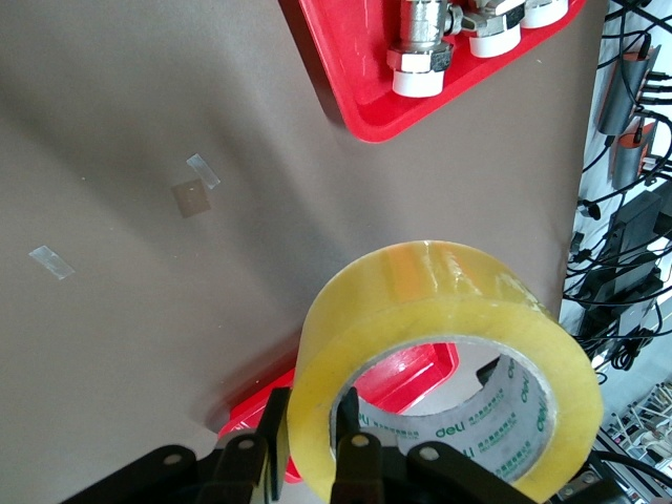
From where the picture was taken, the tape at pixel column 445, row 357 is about 0.647 meters away.
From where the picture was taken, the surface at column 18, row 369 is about 0.347 meters away.
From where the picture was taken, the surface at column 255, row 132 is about 0.323 meters away.
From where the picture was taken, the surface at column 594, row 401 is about 0.136 meters away.
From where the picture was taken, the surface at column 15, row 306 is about 0.314 meters away.
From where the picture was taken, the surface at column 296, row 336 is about 0.492 meters away.
